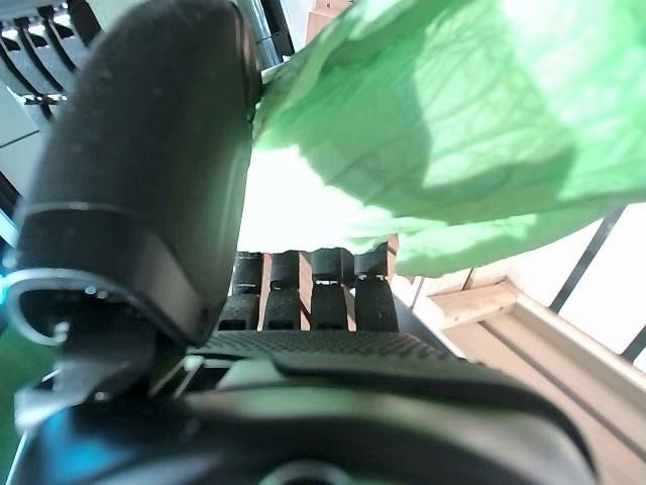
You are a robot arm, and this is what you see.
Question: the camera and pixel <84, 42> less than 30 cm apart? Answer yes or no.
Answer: yes

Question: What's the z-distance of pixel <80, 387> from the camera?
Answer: It's 4.4 cm away.

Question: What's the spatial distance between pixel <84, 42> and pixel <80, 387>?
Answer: Around 20.6 cm, point to point.

